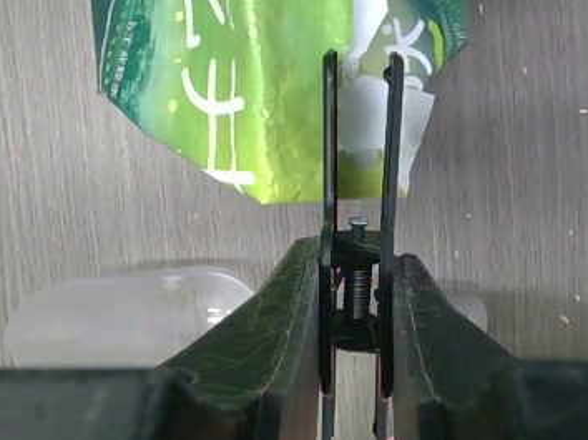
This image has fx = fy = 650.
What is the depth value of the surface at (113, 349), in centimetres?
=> The camera is 36.6cm from the surface at (113, 349).
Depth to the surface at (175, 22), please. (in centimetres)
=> Maybe 19.9cm.
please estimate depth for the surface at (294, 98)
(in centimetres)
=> 15.6cm, roughly.
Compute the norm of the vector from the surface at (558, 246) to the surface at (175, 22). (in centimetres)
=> I get 24.2cm.
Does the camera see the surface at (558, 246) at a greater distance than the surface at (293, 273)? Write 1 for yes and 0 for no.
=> 1
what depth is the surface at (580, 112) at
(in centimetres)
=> Around 33.3cm.
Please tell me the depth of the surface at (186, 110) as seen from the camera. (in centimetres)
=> Somewhere near 19.1cm.
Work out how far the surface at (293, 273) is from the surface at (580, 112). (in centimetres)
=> Straight line: 26.7cm.
